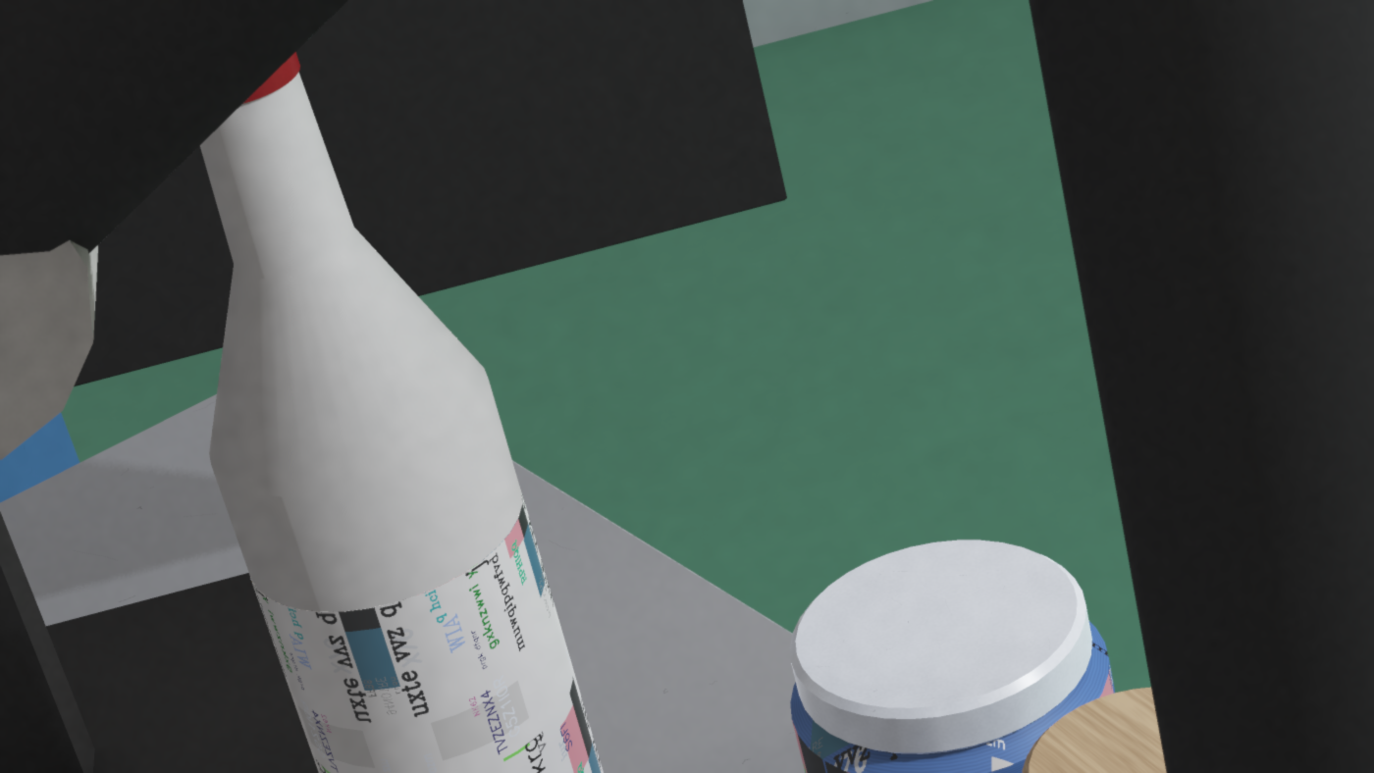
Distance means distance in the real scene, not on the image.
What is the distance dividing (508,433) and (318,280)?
197.7 centimetres

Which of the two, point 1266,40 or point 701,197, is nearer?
point 1266,40

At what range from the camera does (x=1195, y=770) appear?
47.4 centimetres

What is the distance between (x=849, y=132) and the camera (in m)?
3.108

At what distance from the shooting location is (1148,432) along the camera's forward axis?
439mm

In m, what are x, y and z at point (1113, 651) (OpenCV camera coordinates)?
(0.324, 0.201, 2.204)

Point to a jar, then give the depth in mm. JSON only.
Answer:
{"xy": [942, 661], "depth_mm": 758}

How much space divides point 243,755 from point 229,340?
0.829ft

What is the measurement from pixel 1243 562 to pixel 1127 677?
1.759m

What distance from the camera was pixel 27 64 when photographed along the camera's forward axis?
481mm

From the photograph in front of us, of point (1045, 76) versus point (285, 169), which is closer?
point (1045, 76)

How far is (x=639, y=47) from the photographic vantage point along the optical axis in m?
0.891

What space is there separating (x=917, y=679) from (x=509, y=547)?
0.112 m

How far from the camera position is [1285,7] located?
396mm

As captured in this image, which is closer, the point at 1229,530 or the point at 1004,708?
the point at 1229,530

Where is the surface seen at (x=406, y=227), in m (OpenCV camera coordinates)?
(-0.088, -0.050, 0.908)

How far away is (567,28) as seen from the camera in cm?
88.5

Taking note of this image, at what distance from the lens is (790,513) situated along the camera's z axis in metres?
2.474
